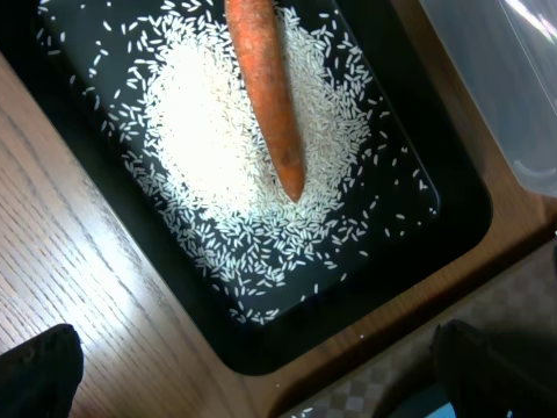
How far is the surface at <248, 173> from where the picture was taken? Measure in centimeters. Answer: 24.4 cm
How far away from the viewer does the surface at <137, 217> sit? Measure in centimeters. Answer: 23.0 cm
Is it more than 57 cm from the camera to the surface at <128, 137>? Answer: No
